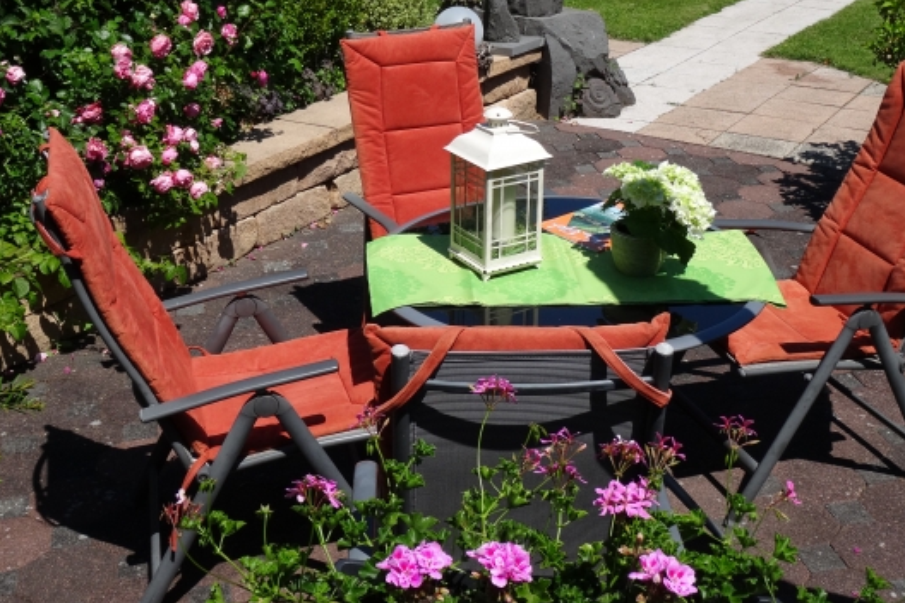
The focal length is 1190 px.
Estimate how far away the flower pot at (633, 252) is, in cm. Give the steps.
Edges: (620, 222), (620, 272)
Real size ≈ 16.1 cm
Size in the image = 272 − 222 = 50 px
Distance from the camera = focal length × real size / size in the image = 1190 × 16.1 / 50 = 383.2 cm
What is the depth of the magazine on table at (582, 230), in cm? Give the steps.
Edges: (542, 222), (610, 244)
Real size ≈ 25.0 cm
Size in the image = √((610 − 542)² + (244 − 222)²) = 71 px
Distance from the camera = focal length × real size / size in the image = 1190 × 25.0 / 71 = 419.0 cm
